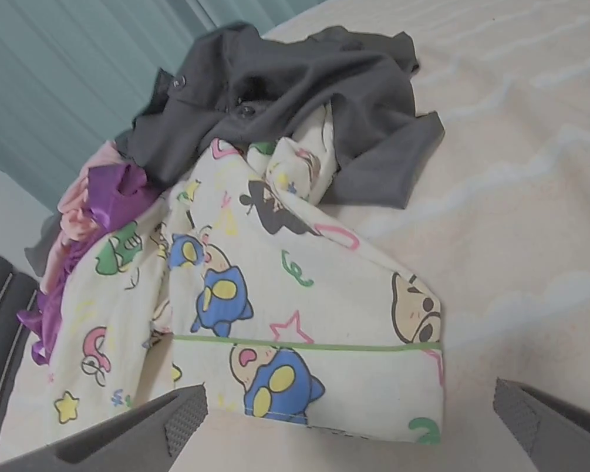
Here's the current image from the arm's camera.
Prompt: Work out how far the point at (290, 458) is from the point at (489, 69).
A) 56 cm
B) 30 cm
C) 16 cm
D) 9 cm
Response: B

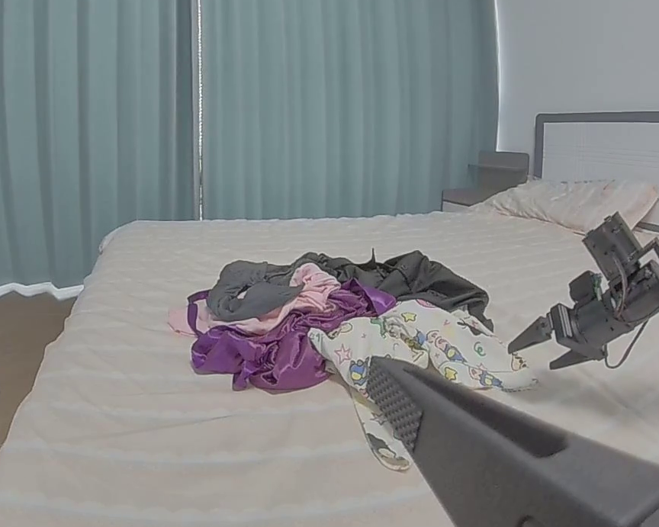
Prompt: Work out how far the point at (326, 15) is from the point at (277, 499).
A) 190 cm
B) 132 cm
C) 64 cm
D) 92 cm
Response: A

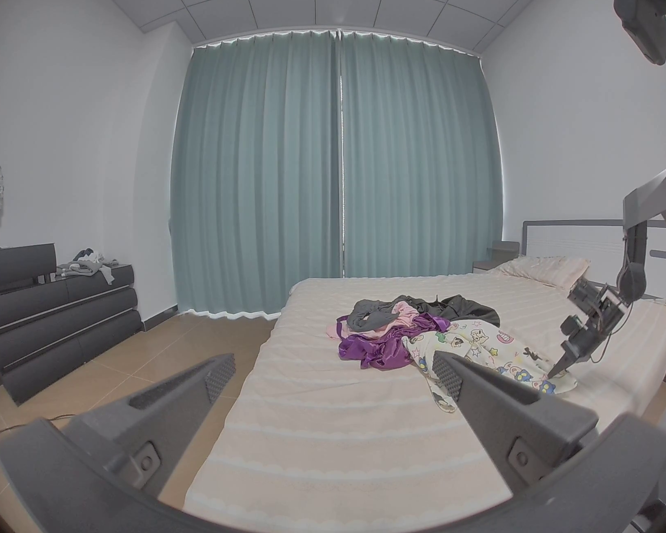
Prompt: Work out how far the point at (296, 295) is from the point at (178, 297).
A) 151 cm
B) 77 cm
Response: A

